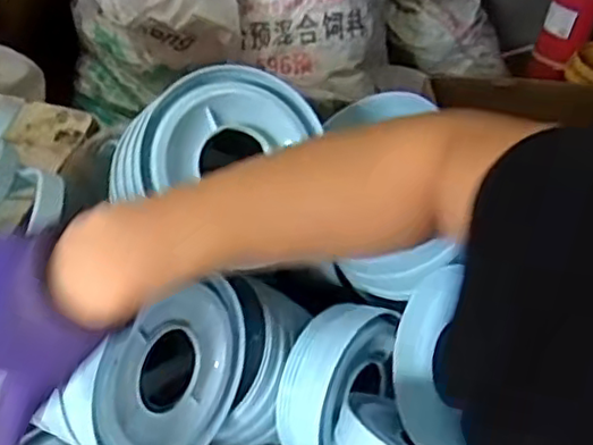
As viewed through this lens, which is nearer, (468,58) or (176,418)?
(176,418)

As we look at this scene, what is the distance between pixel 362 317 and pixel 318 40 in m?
0.97

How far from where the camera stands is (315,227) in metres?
0.40

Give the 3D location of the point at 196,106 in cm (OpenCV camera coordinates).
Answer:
(-7.7, -9.0, 55.0)

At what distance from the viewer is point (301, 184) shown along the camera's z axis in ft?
1.29

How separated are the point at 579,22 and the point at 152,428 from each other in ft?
5.82

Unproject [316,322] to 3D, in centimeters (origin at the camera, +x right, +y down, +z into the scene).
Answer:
(1.7, 9.0, 66.4)

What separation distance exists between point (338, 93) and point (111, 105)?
1.646 ft

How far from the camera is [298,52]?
1507 millimetres

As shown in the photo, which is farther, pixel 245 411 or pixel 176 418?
pixel 245 411

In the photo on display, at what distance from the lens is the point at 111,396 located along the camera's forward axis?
1.642 feet

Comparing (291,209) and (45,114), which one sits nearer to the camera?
(291,209)

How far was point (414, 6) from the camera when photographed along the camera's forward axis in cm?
196.8

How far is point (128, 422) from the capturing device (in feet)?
1.69

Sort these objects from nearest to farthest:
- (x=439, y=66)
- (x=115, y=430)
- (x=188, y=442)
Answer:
1. (x=115, y=430)
2. (x=188, y=442)
3. (x=439, y=66)

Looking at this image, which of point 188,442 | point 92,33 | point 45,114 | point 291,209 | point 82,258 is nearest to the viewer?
point 82,258

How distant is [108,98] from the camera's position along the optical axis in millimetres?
1551

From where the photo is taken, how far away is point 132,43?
147.7 cm

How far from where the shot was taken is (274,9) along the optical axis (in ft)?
4.91

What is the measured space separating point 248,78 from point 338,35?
1.00 meters

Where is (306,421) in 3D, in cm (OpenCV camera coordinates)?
(0.7, 17.2, 64.6)

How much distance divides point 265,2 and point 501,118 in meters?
1.18

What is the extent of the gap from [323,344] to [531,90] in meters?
1.13
